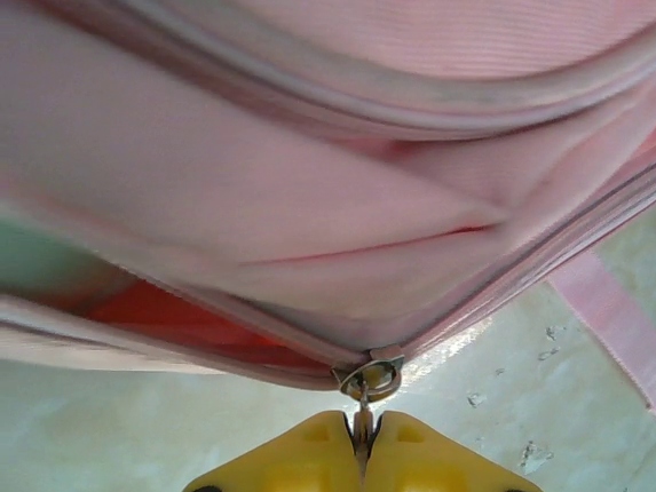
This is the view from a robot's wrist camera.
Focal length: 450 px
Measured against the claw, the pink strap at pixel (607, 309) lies right.
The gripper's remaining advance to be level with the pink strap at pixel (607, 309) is 10.8 centimetres.
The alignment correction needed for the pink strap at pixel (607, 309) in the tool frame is 11.1 centimetres right and 3.1 centimetres down.
